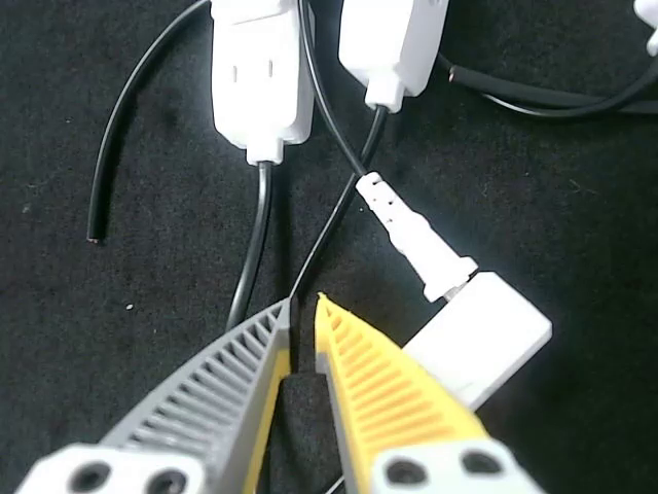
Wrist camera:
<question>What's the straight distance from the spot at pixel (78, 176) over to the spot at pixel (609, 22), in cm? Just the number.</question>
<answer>19.0</answer>
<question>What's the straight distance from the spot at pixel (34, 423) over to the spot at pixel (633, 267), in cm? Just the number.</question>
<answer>20.2</answer>
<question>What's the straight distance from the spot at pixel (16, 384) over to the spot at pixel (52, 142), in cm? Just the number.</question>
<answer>9.4</answer>
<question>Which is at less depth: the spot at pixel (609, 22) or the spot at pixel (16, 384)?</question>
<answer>spot at pixel (609, 22)</answer>
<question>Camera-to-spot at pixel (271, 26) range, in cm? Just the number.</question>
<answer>14.4</answer>
